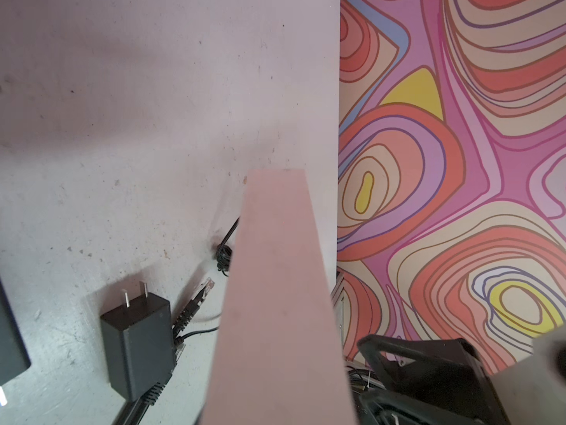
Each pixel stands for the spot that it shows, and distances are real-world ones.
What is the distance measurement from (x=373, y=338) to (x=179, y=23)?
0.825 ft

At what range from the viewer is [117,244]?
0.165 m

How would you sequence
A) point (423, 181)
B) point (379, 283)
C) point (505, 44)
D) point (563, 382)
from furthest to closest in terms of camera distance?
point (379, 283)
point (423, 181)
point (505, 44)
point (563, 382)

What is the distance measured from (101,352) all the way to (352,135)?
55.2 centimetres

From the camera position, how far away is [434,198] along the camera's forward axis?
21.10 inches

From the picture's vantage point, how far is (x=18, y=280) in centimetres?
12.4

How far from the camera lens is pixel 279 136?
32.8 centimetres

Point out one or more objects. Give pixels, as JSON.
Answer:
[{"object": "switch", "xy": [278, 305]}]

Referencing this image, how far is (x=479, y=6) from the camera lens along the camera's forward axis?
0.424m

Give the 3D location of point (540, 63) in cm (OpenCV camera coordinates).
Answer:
(39.3, -21.3, 41.0)

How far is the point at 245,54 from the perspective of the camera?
253mm

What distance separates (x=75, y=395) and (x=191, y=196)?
0.139 m

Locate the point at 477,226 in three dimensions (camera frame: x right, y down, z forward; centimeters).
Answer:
(37.3, 2.5, 51.4)

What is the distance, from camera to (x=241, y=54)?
0.248 m

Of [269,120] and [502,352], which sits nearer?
[269,120]

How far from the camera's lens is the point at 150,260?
0.188 metres

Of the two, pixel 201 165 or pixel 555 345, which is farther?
pixel 201 165

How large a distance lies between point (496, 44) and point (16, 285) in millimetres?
628
